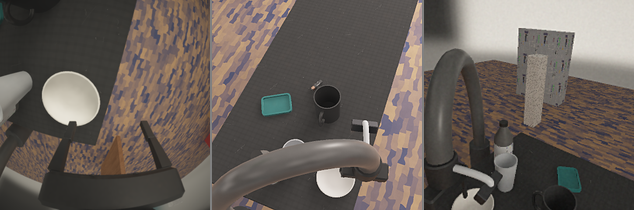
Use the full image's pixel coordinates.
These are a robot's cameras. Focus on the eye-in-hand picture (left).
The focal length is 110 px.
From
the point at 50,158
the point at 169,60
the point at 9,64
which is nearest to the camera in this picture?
the point at 9,64

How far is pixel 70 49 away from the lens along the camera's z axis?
169 millimetres

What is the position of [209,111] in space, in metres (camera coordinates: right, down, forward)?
(1.799, 0.115, 1.181)

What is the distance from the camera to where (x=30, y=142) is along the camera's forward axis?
4.711 feet

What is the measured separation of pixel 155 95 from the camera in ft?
3.441

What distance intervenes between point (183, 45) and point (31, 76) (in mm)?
1271

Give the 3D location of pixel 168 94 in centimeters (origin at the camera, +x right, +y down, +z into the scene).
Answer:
(72.1, -12.0, 104.1)

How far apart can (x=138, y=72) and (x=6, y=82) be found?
98.5 centimetres

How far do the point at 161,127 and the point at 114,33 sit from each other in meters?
1.425

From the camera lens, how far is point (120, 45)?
6.62 inches

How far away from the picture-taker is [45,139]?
136.9 centimetres

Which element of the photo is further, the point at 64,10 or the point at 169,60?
the point at 169,60

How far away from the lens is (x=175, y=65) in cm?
88.3

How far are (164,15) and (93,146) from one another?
1.815m

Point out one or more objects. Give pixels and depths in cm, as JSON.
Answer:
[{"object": "bowl", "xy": [71, 98], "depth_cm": 21.3}, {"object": "cup", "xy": [4, 93], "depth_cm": 10.7}]

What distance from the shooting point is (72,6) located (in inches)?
4.96

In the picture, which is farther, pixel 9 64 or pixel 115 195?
pixel 9 64

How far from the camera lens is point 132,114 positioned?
1159 mm
